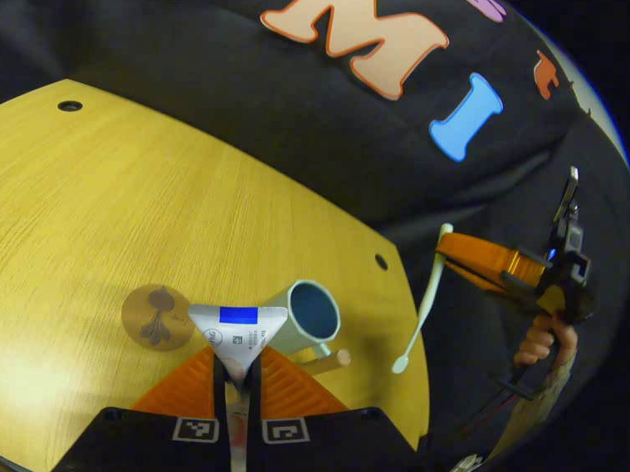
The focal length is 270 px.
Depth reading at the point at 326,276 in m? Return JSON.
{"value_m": 0.488}
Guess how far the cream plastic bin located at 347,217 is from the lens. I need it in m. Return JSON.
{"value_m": null}
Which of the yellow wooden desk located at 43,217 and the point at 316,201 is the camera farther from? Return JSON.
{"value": "point at 316,201"}
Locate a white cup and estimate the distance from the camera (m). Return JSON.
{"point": [310, 317], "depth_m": 0.279}
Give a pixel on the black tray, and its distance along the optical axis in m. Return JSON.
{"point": null, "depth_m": null}
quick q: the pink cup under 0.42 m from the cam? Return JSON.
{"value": null}
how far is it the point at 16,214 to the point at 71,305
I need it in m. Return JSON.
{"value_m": 0.147}
